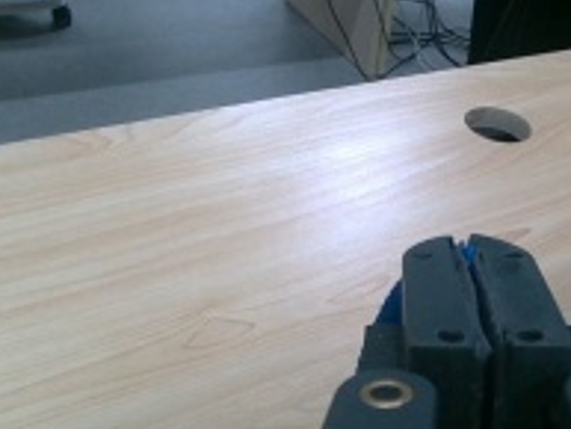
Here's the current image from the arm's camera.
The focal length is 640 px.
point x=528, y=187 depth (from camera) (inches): 15.3
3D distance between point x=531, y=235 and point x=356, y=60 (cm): 155.2
